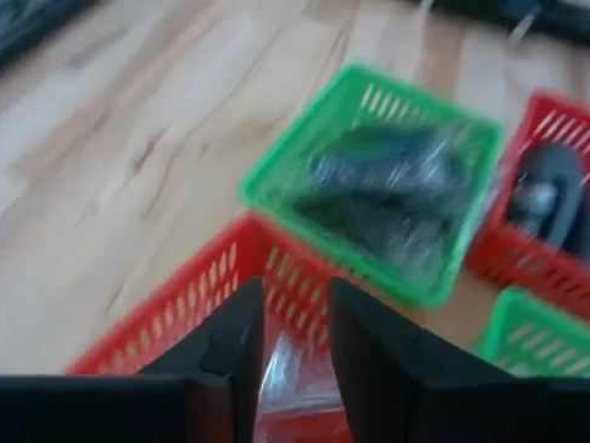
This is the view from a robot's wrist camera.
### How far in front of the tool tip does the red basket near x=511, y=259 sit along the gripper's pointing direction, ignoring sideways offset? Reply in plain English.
Looking down the gripper's axis, the fingertips are behind the red basket near x=511, y=259 by 10.5 cm.

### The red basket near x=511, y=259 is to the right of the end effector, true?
yes

